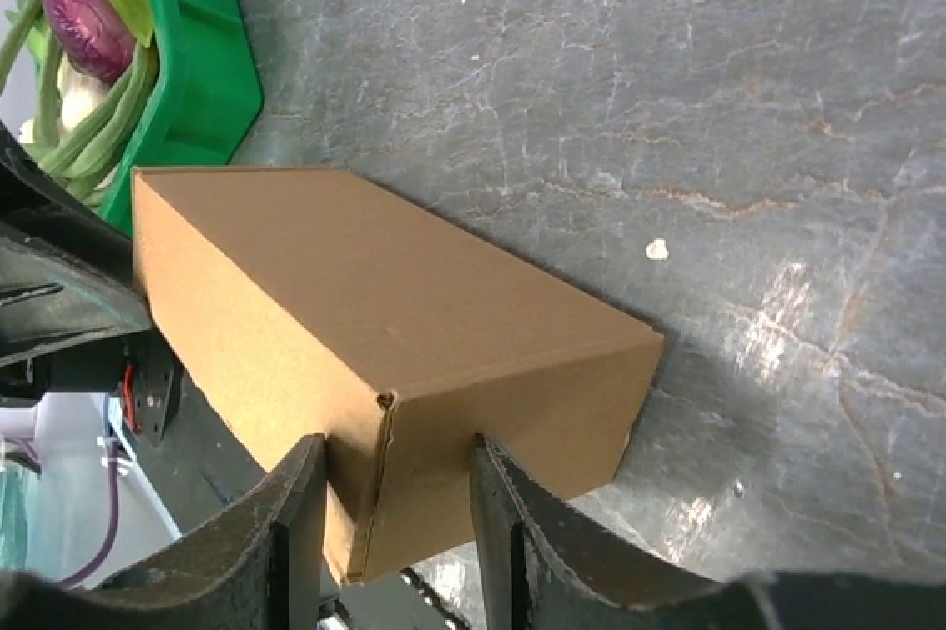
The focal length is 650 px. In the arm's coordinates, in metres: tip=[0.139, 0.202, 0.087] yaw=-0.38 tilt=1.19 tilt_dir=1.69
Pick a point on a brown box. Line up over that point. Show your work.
Brown box: pixel (321, 304)
Going straight down, the gripper lands at: (399, 450)
Gap right in the picture ≈ -0.021 m
Gap up in the picture ≈ 0.036 m
Picture right, in the arm's axes = (cos(yaw), sin(yaw)) = (cos(-0.38), sin(-0.38)) = (0.929, -0.371)
Picture up, in the arm's axes = (-sin(yaw), cos(yaw)) = (0.371, 0.929)
Move = gap right × picture right + gap up × picture up = -0.021 × (0.929, -0.371) + 0.036 × (0.371, 0.929) = (-0.006, 0.041) m
Target = tip + move = (0.139, 0.202) + (-0.006, 0.041) = (0.133, 0.243) m
Length of the move = √((-0.006)² + 0.041²) = 0.041 m
Lined up to begin with (within 0.02 m)? 0.041 ≥ 0.02, so no
